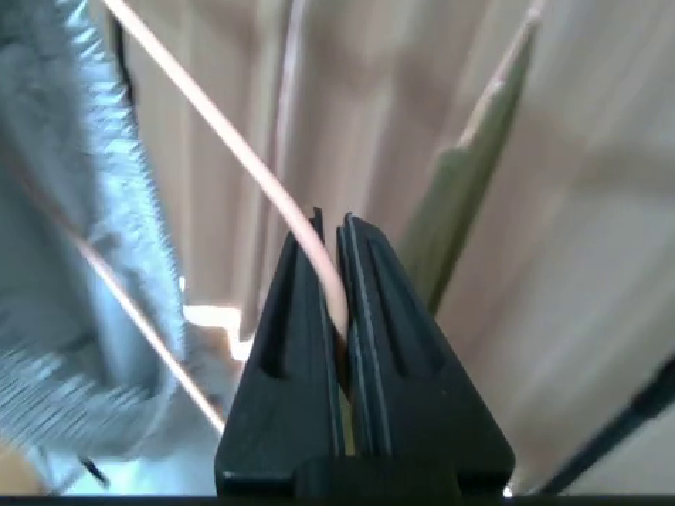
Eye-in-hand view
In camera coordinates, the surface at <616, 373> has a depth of 0.835 meters.
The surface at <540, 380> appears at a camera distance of 0.906 meters.
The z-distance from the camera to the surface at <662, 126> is 0.577 meters.
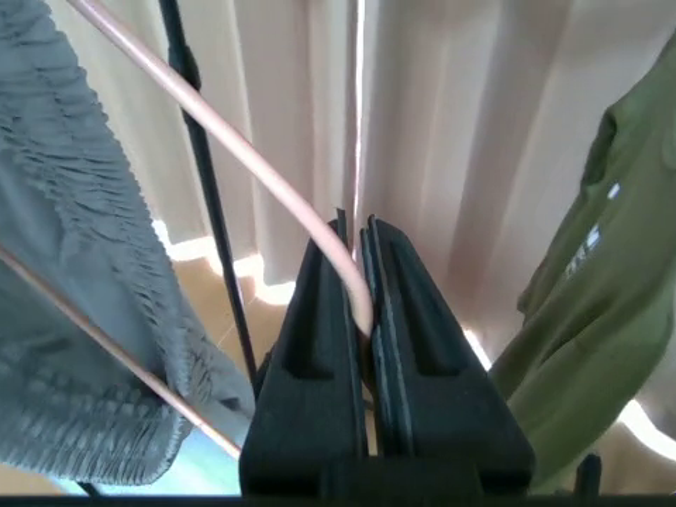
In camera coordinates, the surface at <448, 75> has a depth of 0.631 meters.
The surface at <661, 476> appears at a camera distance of 1.002 meters.
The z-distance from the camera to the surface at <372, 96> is 0.666 meters.
